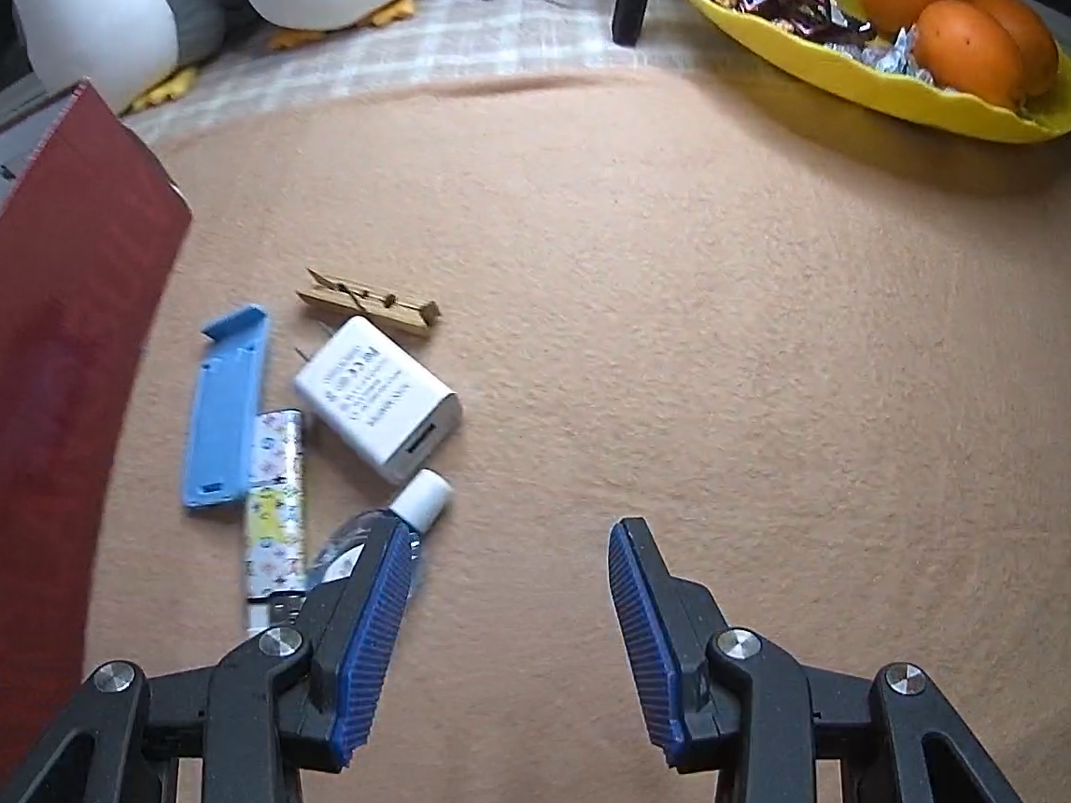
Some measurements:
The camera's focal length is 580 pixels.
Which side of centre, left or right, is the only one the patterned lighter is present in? left
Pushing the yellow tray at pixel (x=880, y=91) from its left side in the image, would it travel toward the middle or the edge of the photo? the edge
